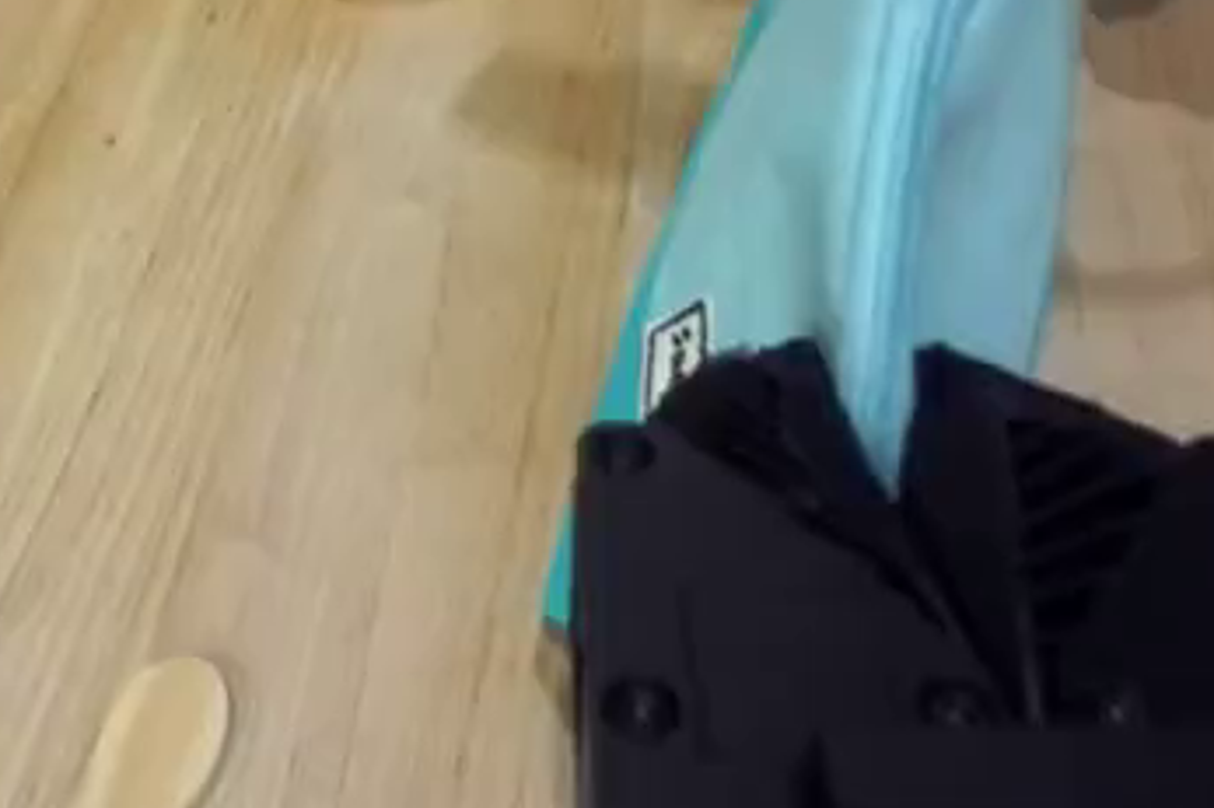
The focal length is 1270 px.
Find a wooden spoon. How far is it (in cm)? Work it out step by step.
Pixel: (162, 736)
Edges: (93, 759), (197, 800)
Apparent span = √((197 − 93)² + (800 − 759)²) = 112 px
True span ≈ 2.3 cm
Distance = focal length × true span ÷ apparent span = 1270 × 2.3 ÷ 112 = 26.1 cm
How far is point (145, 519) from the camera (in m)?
0.28
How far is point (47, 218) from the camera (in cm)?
34.1
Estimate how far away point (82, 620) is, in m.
0.27
